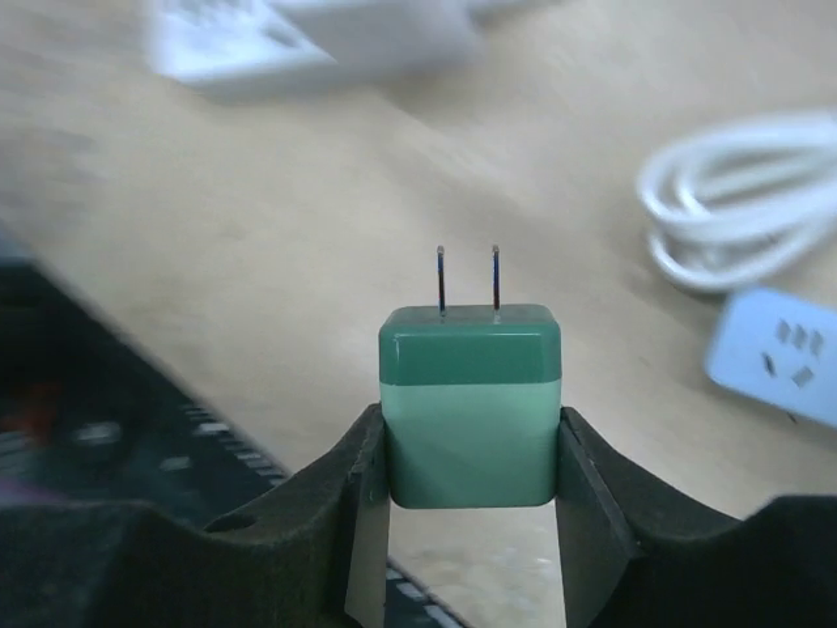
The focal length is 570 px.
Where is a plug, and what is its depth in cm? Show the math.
Pixel: (468, 406)
Endpoints: (381, 378), (560, 378)
Size in the image = 560 - 381 = 179 px
Actual size ~ 4.0 cm
Depth = focal length * actual size / size in the image = 570 * 4.0 / 179 = 12.7 cm
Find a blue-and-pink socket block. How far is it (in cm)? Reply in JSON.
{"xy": [835, 366], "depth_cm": 22.2}
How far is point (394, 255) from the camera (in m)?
0.29
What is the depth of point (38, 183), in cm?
34.2
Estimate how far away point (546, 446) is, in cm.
12.8
